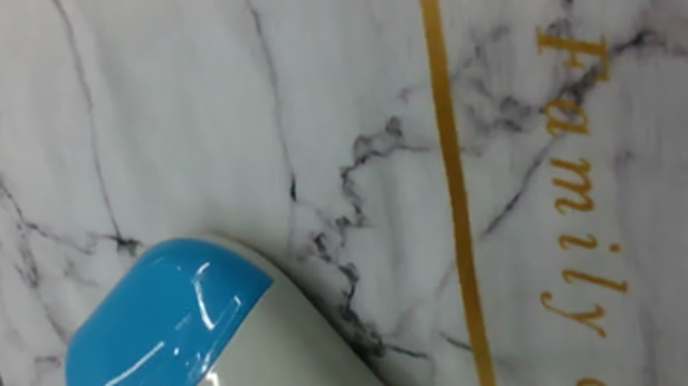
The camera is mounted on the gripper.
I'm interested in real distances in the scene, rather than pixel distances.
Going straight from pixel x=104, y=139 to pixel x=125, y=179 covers 0.7 in.
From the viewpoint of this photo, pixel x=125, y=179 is 13.4 in away.
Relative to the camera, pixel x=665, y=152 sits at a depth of 9.3 in.
